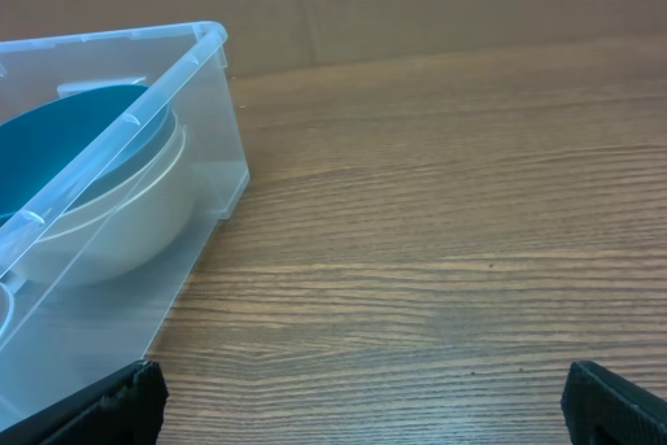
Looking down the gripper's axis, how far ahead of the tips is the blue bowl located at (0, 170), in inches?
Around 9.6 in forward.
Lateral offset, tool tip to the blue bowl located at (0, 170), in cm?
About 28.2 cm left.
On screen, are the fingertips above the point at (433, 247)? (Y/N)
N.
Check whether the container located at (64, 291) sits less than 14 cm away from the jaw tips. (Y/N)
N
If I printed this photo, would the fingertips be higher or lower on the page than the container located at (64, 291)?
In the photo, the fingertips appear lower than the container located at (64, 291).
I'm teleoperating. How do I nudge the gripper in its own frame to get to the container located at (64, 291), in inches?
The gripper should go 5.9 in left, 1.7 in down and 4.2 in forward.
